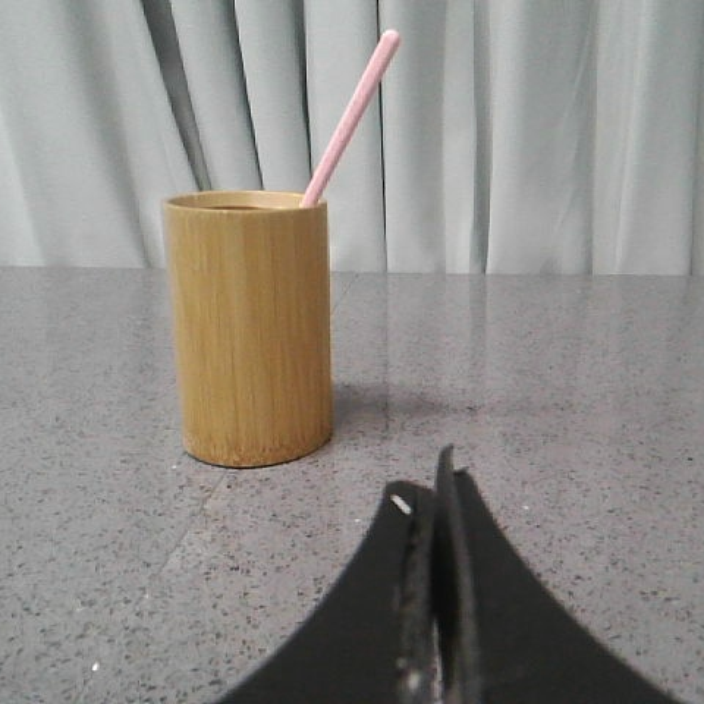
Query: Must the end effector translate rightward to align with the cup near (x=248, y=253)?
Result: No
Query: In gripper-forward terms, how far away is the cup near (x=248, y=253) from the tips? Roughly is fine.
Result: 9 inches
